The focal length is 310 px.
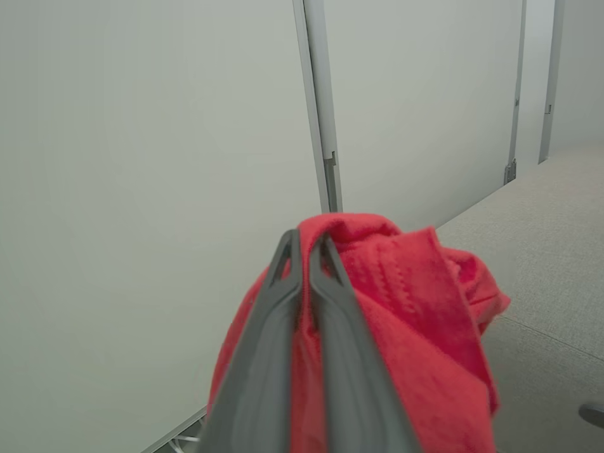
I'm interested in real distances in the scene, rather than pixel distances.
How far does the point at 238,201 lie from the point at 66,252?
276 millimetres

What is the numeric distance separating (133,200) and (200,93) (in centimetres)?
20.4

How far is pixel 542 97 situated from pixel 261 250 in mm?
1356

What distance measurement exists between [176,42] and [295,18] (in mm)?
242

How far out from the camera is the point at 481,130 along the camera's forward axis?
115.8cm

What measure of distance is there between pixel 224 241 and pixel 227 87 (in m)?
0.278

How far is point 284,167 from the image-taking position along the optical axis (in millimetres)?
647

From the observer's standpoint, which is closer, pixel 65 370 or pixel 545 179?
pixel 65 370

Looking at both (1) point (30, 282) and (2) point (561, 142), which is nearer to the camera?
(1) point (30, 282)

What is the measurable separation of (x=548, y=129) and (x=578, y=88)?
0.189 m

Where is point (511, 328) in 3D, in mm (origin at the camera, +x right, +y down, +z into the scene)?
(270, 133, 392)

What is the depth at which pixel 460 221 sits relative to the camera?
0.638 meters

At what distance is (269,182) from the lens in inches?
24.92

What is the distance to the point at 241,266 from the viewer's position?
2.087 ft

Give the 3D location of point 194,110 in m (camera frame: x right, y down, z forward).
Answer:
(-0.177, -0.192, 0.510)

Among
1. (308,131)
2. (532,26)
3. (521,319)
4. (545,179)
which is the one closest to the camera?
(521,319)

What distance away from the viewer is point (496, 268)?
0.459 metres

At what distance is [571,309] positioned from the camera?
0.367 metres

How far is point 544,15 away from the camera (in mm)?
1093

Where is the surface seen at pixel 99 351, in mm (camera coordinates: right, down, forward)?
(-325, 202, 508)

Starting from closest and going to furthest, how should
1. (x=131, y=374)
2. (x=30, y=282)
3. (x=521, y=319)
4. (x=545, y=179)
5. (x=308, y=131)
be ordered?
(x=521, y=319) < (x=30, y=282) < (x=131, y=374) < (x=308, y=131) < (x=545, y=179)

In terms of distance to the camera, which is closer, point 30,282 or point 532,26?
point 30,282

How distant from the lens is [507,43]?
1.124m
